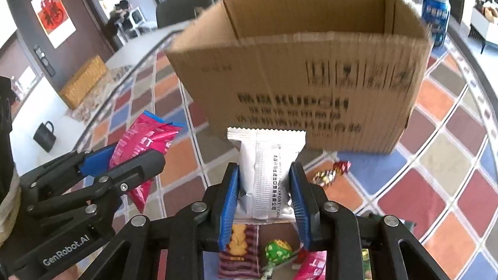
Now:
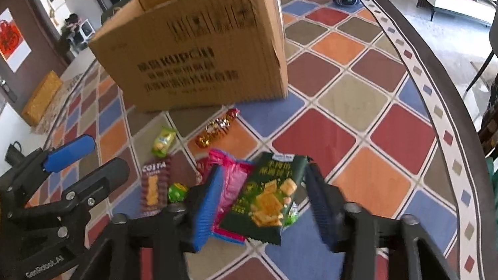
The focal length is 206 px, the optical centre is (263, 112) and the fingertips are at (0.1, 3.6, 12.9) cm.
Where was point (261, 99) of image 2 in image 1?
[368, 152]
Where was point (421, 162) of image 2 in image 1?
[486, 227]
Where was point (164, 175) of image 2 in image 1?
[253, 224]
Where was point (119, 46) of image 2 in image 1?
[218, 67]
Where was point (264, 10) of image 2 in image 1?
[421, 77]
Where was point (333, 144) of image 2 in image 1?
[429, 207]
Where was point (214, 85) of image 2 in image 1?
[328, 133]
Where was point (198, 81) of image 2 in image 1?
[312, 127]
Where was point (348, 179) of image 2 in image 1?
[436, 242]
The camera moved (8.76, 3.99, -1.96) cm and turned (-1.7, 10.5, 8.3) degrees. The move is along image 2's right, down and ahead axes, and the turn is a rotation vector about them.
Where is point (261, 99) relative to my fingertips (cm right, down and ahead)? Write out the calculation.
In image 1: (368, 152)
Lens distortion: too large to triangulate
Depth by eye ≈ 24.9 cm
Right of the camera = (x - centre x) · depth / focal length = (261 - 263) · 24.9 / 206 = -0.2 cm
Down from the camera = (y - centre y) · depth / focal length = (99 - 112) · 24.9 / 206 = -1.6 cm
Offset = (right, down, depth) - fingertips = (-0.2, -1.6, 24.9) - (0.1, 3.6, 12.9) = (-0.3, -5.2, 12.0) cm
Is that point where the fingertips would close? no
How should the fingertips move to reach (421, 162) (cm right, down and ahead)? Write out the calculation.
In image 1: (486, 227)
Lens distortion: too large to triangulate
Depth by eye ≈ 16.3 cm
Right of the camera ≈ 16.4 cm
Down from the camera ≈ 5.2 cm
Offset = (right, down, depth) - fingertips = (16.4, 5.2, 16.3) - (0.1, 3.6, 12.9) = (16.3, 1.6, 3.4) cm
Is that point where the fingertips would close? no
